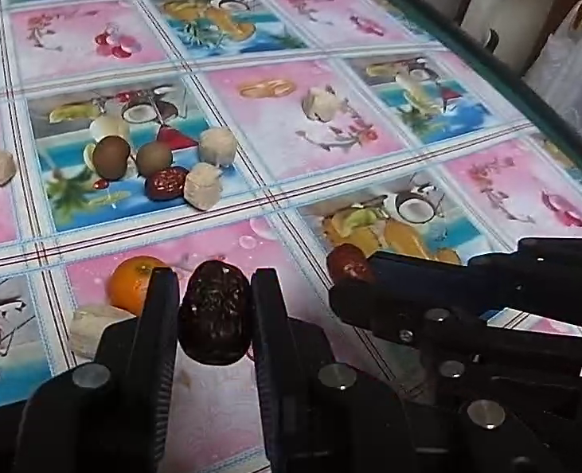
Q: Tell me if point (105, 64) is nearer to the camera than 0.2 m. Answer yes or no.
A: No
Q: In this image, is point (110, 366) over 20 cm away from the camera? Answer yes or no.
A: No
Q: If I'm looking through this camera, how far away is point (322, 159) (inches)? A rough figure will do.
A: Roughly 14 in.
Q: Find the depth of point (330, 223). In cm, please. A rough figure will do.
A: Around 31 cm.
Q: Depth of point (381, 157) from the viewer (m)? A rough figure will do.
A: Close to 0.37 m.
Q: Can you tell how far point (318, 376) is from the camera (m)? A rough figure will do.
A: Depth: 0.09 m.
